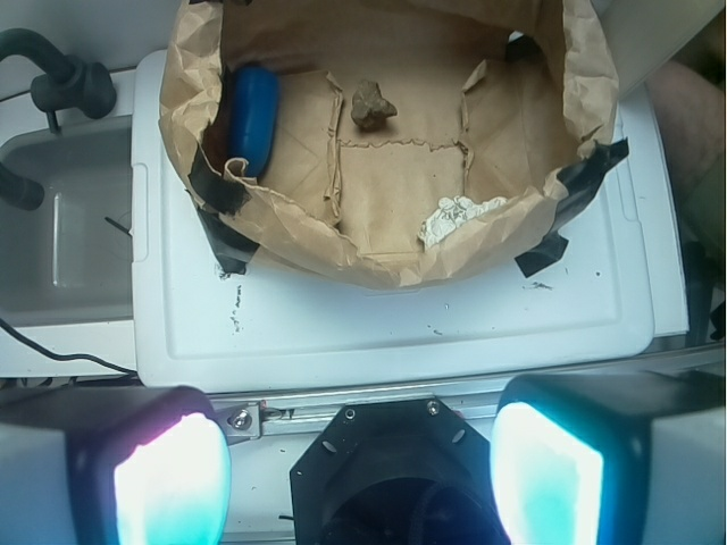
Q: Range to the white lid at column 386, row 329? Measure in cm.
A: 29.7
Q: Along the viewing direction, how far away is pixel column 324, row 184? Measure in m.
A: 0.302
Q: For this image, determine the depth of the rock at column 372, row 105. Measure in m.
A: 0.290
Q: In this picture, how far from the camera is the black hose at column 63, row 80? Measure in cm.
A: 29.8
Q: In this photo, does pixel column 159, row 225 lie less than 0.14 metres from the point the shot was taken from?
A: No.
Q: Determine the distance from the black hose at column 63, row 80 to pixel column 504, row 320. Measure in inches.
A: 16.7
